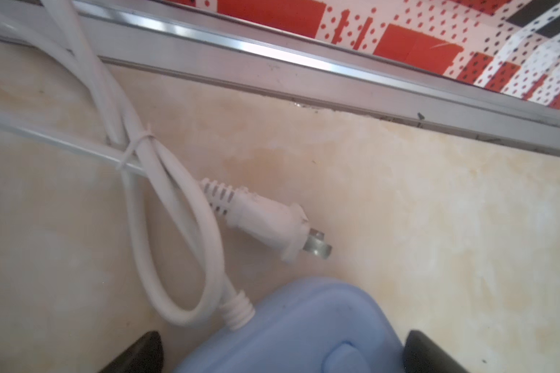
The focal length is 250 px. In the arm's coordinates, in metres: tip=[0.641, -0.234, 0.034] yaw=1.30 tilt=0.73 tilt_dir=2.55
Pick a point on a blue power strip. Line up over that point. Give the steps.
Blue power strip: at (279, 354)
Spot straight below the gripper: (280, 349)
Offset right in the image ≈ -0.005 m
Offset up in the image ≈ 0.003 m
Image right, in the arm's axes = (cos(yaw), sin(yaw)) = (cos(1.30), sin(1.30)) = (0.267, 0.964)
Image up, in the arm's axes = (-sin(yaw), cos(yaw)) = (-0.964, 0.267)
Move = offset right × image right + offset up × image up = -0.005 × (0.267, 0.964) + 0.003 × (-0.964, 0.267) = (-0.004, -0.004) m
New position = tip + move = (0.641, -0.234) + (-0.004, -0.004) = (0.637, -0.238) m
Distance to move = √((-0.004)² + (-0.004)²) = 0.006 m
Lined up to begin with (within 0.02 m)? 0.006 < 0.02, so yes
